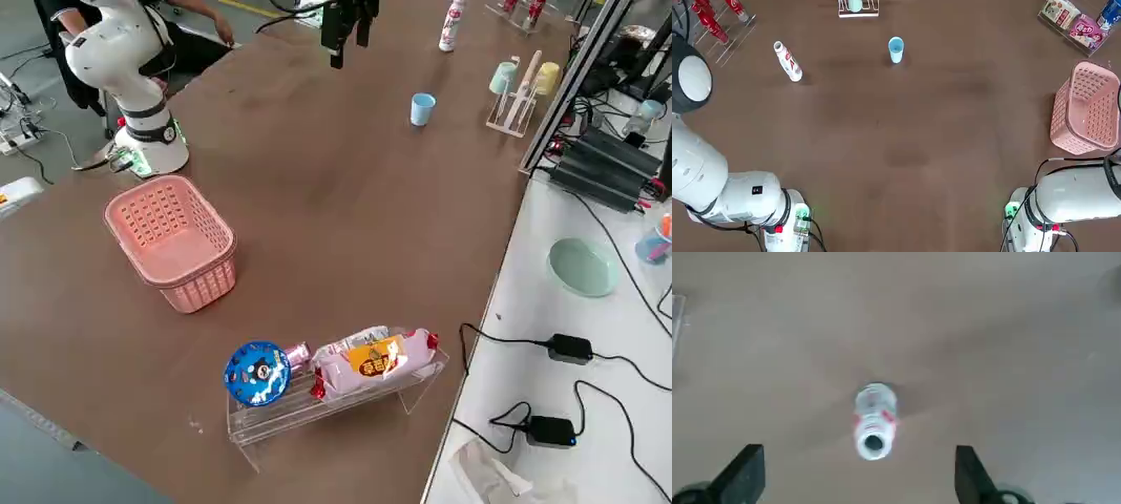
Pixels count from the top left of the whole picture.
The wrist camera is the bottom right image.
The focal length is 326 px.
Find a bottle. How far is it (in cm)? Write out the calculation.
Position in the image: (875, 421)
Edge pixels: (856, 421), (896, 421)
Apparent span = 896 - 856 = 40 px
Real span ≈ 5.7 cm
Distance = focal length · real span / apparent span = 326 · 5.7 / 40 = 46.5 cm
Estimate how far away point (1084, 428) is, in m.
0.597
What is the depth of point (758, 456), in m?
0.135
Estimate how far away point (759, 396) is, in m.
0.588
